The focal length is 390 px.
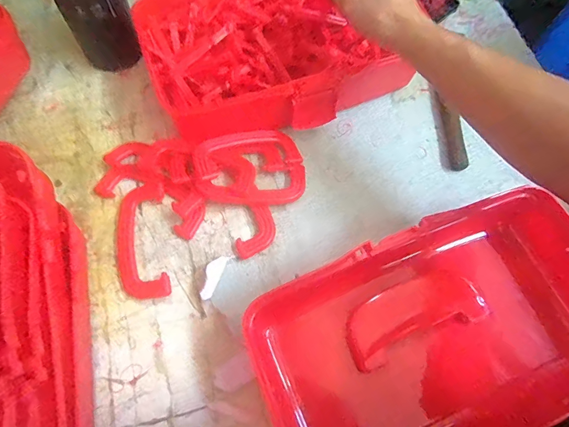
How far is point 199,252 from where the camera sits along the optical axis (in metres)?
0.448

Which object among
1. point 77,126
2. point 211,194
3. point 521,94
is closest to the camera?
point 521,94

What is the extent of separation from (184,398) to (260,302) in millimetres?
135

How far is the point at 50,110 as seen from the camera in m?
0.509

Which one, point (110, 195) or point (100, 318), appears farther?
point (110, 195)

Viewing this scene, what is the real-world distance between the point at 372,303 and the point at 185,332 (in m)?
0.205

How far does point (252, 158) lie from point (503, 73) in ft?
0.915

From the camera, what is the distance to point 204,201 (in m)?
0.463

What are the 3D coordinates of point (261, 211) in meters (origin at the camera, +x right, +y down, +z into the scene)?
(-0.028, -0.003, 0.467)

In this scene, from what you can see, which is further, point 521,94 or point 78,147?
point 78,147

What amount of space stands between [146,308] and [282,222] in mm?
181

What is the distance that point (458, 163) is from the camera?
49.5cm

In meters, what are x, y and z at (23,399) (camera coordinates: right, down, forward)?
(-0.171, 0.122, 0.253)

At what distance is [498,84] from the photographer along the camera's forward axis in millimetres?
328

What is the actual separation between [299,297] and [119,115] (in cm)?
34.2

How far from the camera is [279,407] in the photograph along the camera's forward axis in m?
0.344

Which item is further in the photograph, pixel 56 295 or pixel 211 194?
pixel 211 194

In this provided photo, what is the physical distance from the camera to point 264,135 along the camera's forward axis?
49.5cm

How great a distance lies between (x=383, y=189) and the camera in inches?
19.24

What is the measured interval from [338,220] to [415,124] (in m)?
0.183

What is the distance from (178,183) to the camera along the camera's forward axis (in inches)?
17.97

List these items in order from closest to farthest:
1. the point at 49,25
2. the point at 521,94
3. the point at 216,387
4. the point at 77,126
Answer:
1. the point at 521,94
2. the point at 216,387
3. the point at 77,126
4. the point at 49,25

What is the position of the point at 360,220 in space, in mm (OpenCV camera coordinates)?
(92, 9, 470)
